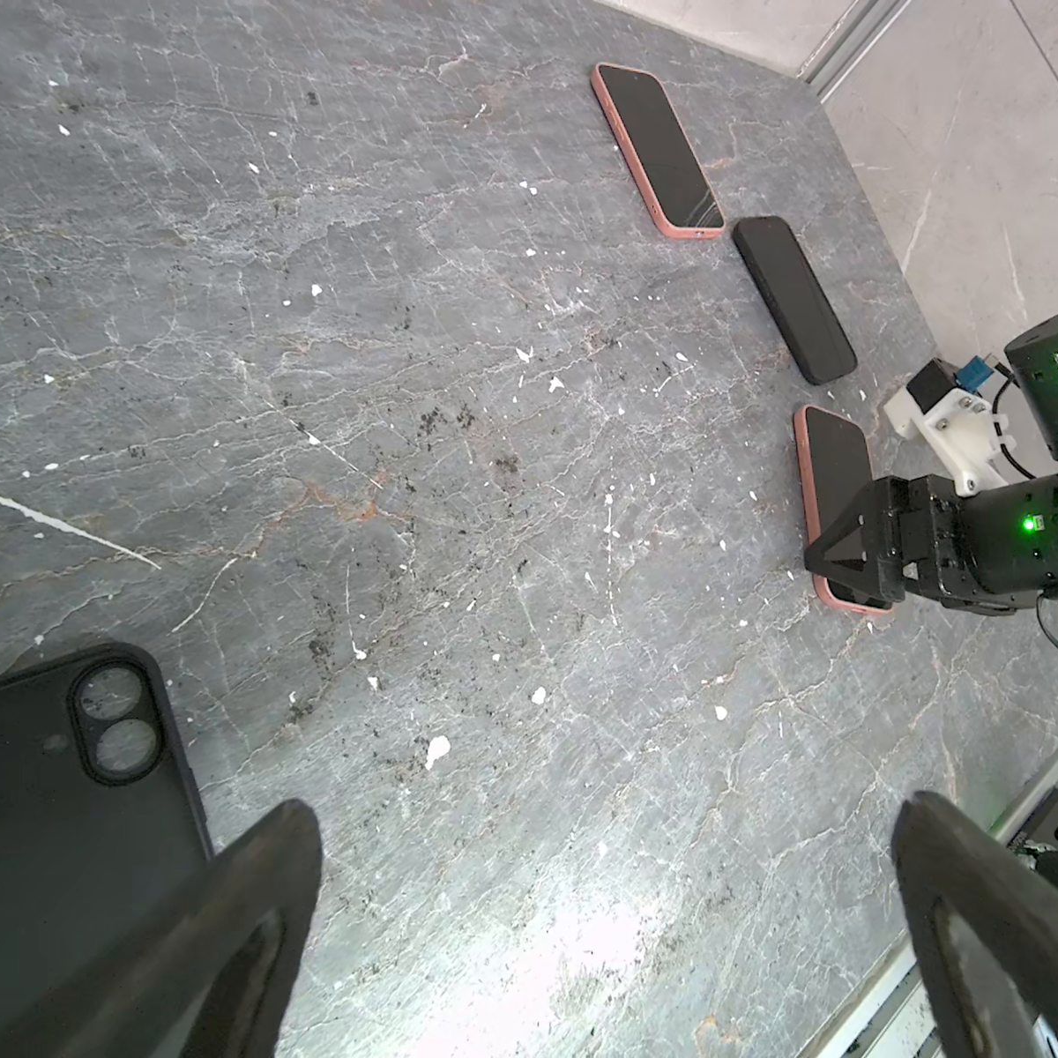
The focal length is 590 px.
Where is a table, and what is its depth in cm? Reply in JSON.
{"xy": [316, 366], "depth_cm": 28.5}
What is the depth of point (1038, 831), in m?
0.433
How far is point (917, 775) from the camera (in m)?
0.400
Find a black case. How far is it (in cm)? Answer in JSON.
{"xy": [12, 823], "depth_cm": 18.4}
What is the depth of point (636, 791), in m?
0.293
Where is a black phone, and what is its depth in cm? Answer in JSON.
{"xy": [794, 299], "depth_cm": 51.2}
